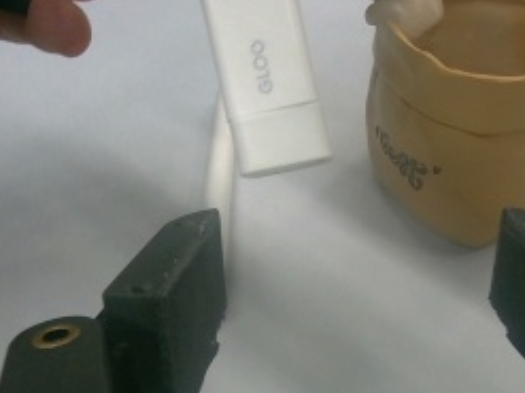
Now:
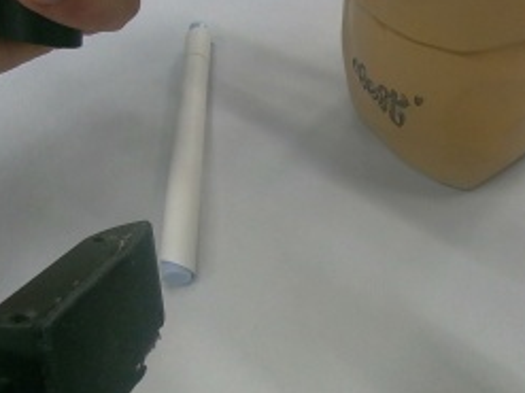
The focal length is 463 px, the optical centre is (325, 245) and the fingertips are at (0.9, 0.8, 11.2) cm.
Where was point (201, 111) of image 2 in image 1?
[229, 166]
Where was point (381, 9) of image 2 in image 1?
[407, 91]
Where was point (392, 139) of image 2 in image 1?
[409, 199]
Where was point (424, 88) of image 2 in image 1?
[442, 160]
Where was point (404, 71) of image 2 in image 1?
[426, 144]
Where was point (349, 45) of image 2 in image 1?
[373, 115]
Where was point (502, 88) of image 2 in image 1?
[512, 164]
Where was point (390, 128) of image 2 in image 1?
[407, 190]
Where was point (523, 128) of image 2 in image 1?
out of view
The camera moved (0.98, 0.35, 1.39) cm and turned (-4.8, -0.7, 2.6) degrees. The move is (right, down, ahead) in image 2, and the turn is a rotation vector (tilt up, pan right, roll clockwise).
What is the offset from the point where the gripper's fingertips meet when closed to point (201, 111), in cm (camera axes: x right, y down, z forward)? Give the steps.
Same point in image 1: (229, 166)
Lens distortion: small
Corrected for the turn = (229, 166) rotated by (4.8, 0.7, -2.6) degrees = (229, 130)
Disparity in x = 229 - 201 = 28 px
Pixels from centre = 229 - 325 = -96 px
Depth = (focal length * move right - pixels from centre * move ahead) / disparity = (463 * 0.98 - (-96) * 1.39) / 28 = (453.74 - (-133.44)) / 28 = 587.18 / 28 = 21.0 cm
Right of the camera = (x - centre x) * depth / focal length = (201 - 325) * 21.0 / 463 = -5.6 cm
Down from the camera = (y - centre y) * depth / focal length = (111 - 245) * 21.0 / 463 = -6.1 cm
Offset = (right, down, depth) - fingertips = (-5.6, -6.1, 21.0) - (0.9, 0.8, 11.2) = (-6.5, -6.9, 9.8) cm
Would the fingertips close on that exact spot? no
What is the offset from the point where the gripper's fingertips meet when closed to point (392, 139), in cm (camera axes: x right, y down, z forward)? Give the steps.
Same point in image 1: (409, 199)
Lens distortion: small
Corrected for the turn = (409, 199) rotated by (4.8, 0.7, -2.6) degrees = (413, 155)
Disparity in x = 413 - 392 = 21 px
Pixels from centre = 413 - 325 = 88 px
Depth = (focal length * move right - pixels from centre * move ahead) / disparity = (463 * 0.98 - 88 * 1.39) / 21 = (453.74 - 122.32) / 21 = 331.42 / 21 = 15.8 cm
Right of the camera = (x - centre x) * depth / focal length = (392 - 325) * 15.8 / 463 = 2.3 cm
Down from the camera = (y - centre y) * depth / focal length = (139 - 245) * 15.8 / 463 = -3.6 cm
Offset = (right, down, depth) - fingertips = (2.3, -3.6, 15.8) - (0.9, 0.8, 11.2) = (1.4, -4.4, 4.6) cm
Would the fingertips close on that exact spot? no
